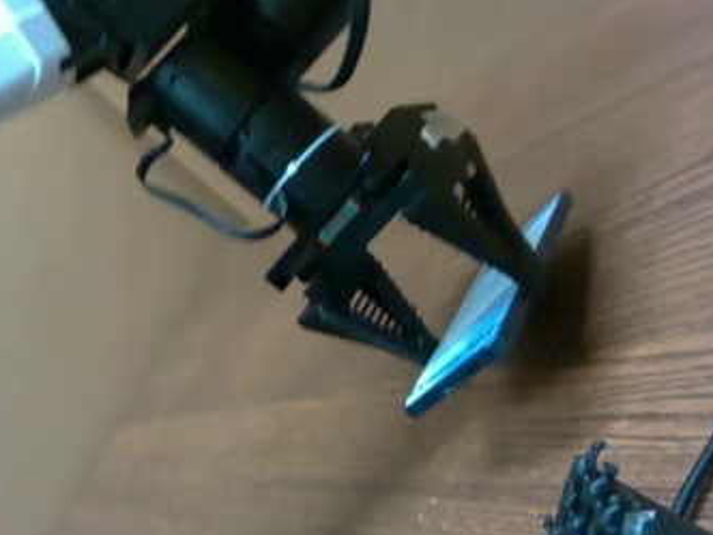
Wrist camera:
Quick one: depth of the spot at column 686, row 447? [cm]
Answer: Roughly 29.8 cm from the viewpoint.
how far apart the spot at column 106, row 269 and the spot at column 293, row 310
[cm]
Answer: 48.2 cm
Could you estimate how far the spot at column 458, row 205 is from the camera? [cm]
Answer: It's roughly 31.1 cm from the lens.
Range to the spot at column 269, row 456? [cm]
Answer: The spot at column 269, row 456 sits about 55.6 cm away.
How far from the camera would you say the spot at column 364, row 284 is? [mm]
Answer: It's 381 mm away.
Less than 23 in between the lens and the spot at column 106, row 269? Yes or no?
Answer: no
